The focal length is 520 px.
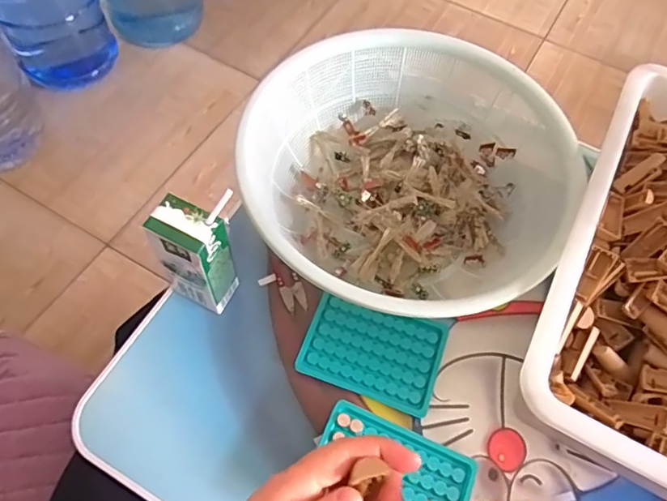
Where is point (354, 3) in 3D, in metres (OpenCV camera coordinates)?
(0.065, -0.747, 1.567)

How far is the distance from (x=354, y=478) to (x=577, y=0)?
70.42 inches

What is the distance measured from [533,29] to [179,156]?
43.22 inches

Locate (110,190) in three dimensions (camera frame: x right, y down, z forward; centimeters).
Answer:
(-51.6, -13.8, 119.6)

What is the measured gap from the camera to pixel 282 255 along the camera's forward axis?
44.1 cm

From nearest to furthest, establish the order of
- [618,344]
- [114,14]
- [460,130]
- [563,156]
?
[618,344], [563,156], [460,130], [114,14]

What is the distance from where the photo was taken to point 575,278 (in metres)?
0.428

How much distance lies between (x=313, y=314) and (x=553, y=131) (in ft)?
1.004

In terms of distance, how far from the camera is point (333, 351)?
0.500m

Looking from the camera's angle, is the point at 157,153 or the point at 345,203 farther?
the point at 157,153

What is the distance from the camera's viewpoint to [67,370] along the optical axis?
1.911 feet

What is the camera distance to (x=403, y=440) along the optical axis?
447 mm

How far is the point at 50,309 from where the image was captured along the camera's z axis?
1.048m

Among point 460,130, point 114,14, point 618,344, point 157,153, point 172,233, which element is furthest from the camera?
point 114,14

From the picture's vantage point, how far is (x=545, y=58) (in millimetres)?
1466

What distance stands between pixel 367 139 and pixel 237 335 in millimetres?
271

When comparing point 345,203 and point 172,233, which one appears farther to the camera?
point 345,203

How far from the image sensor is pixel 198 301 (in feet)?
1.665

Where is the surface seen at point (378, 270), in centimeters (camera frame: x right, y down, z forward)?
(4.6, 2.1, 53.5)

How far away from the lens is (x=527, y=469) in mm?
473

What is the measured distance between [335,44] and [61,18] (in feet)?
3.063

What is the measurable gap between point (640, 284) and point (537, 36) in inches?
51.55

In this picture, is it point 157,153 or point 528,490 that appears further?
point 157,153
